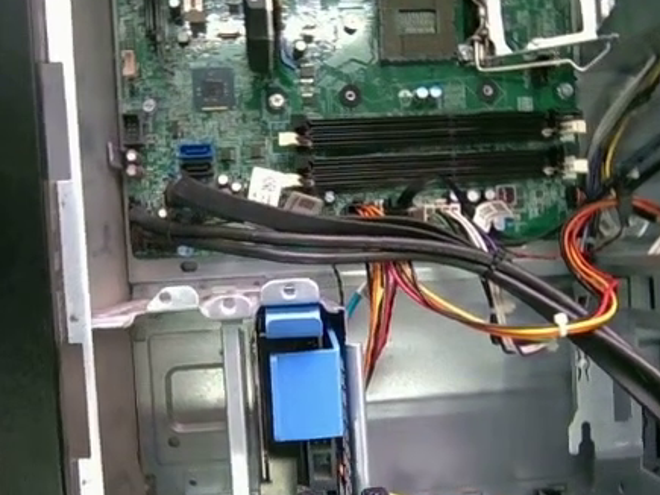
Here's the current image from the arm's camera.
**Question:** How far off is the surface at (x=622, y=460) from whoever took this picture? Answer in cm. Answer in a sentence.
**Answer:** Its depth is about 31 centimeters.

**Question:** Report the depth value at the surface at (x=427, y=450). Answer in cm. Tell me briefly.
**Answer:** About 34 centimeters from the camera.

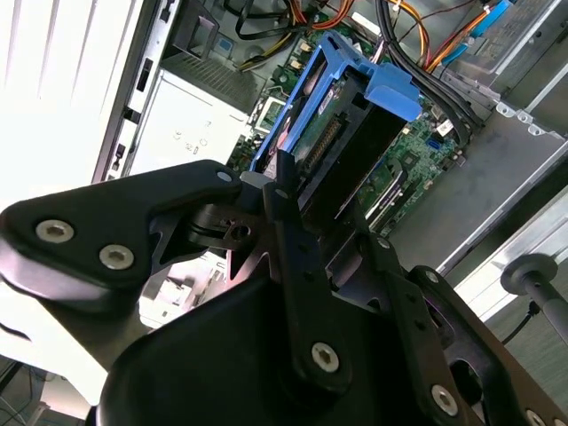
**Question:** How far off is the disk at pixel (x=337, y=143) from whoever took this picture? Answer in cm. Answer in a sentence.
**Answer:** Its depth is about 13 centimeters.

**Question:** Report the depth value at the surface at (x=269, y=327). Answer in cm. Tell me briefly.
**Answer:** About 7 centimeters from the camera.

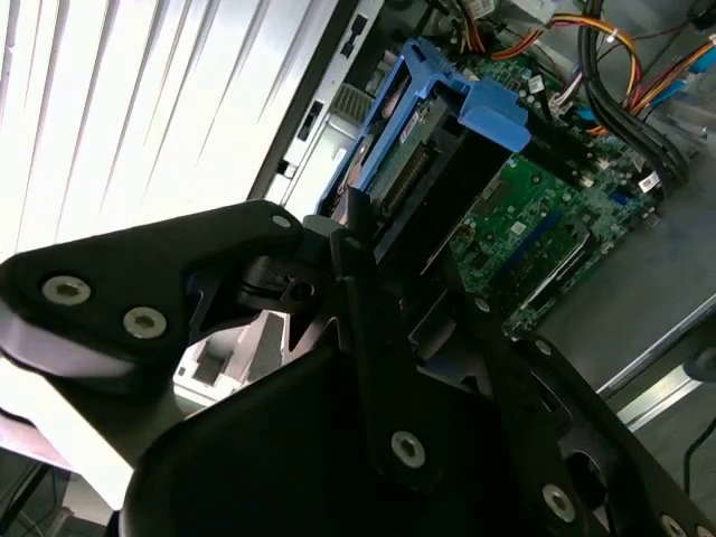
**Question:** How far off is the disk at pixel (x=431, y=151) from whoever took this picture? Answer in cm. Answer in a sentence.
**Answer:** Its depth is about 13 centimeters.

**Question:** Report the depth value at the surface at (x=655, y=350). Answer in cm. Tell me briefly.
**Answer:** About 35 centimeters from the camera.

